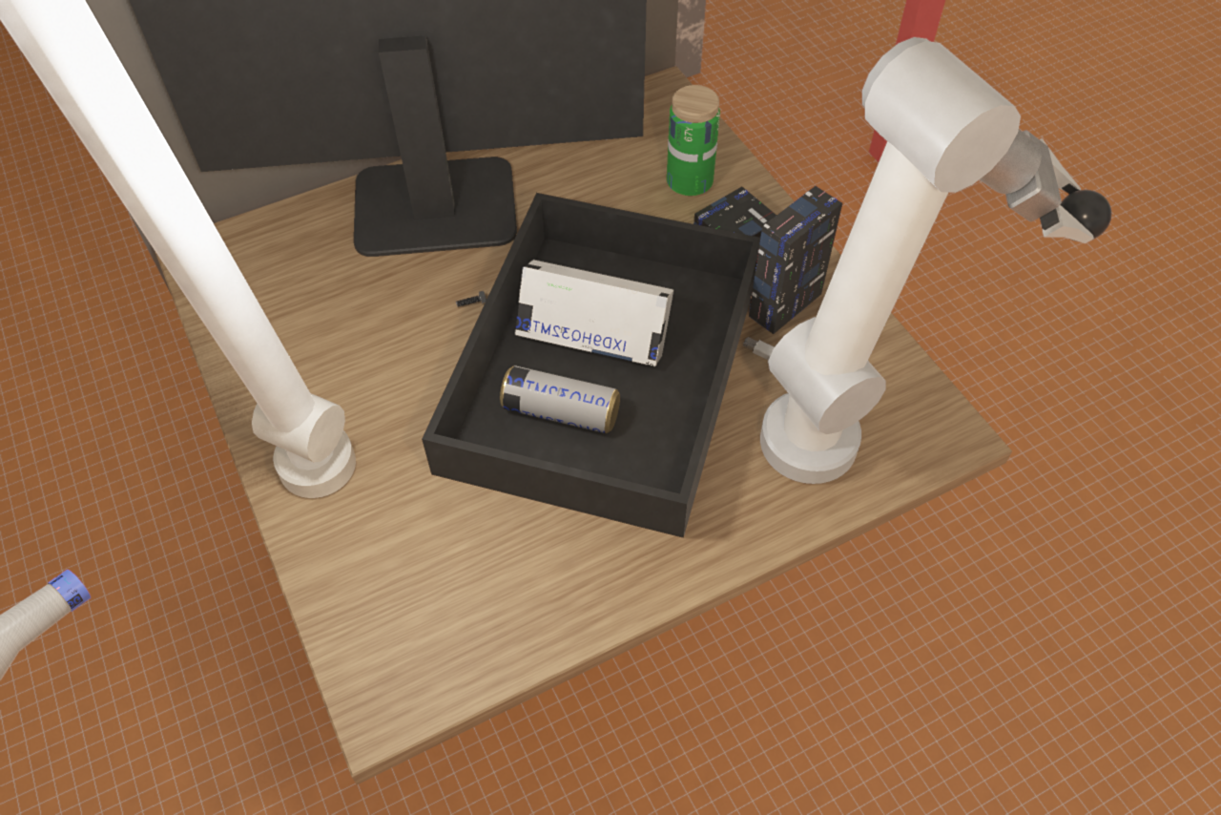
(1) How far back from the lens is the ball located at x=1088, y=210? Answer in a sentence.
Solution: Its depth is about 1.16 m.
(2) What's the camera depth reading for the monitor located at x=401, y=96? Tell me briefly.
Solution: Approximately 1.30 m.
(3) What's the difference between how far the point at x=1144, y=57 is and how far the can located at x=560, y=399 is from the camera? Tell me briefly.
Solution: 1.68 m farther.
